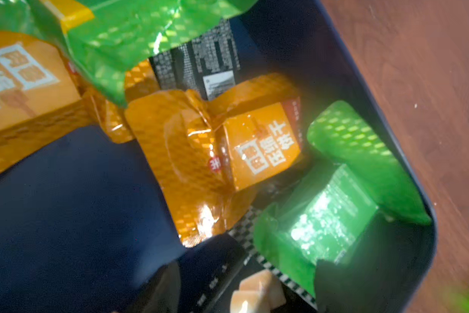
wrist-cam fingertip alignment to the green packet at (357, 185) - Right: 2.0 in / up: 0.4 in.
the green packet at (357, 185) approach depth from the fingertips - 1.4 in.
